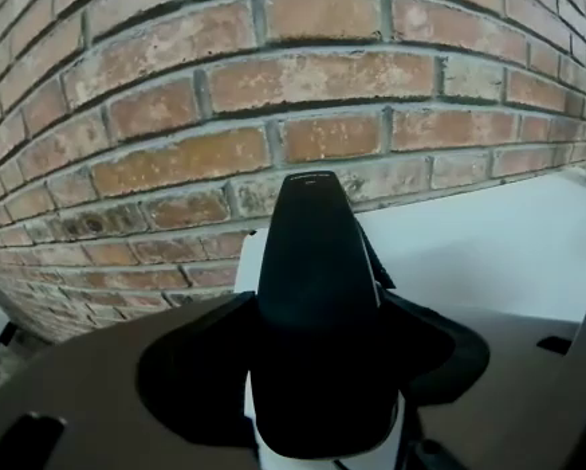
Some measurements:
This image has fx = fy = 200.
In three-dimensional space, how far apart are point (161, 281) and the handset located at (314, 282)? about 31.3 cm
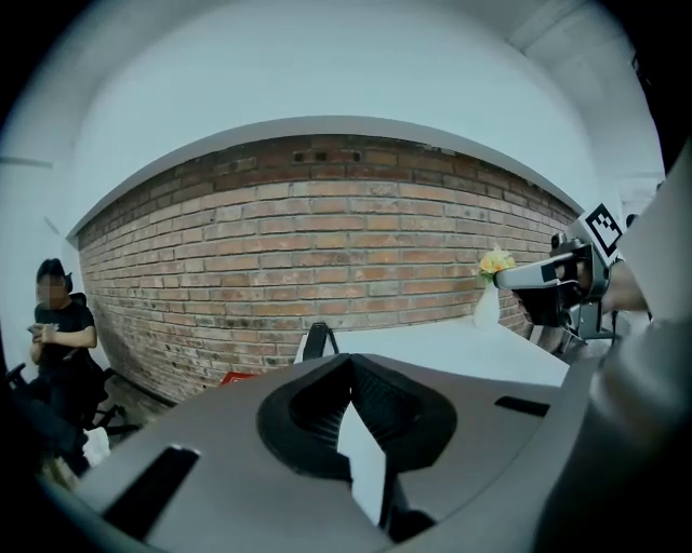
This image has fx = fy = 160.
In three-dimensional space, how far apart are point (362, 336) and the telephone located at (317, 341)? about 18.2 cm
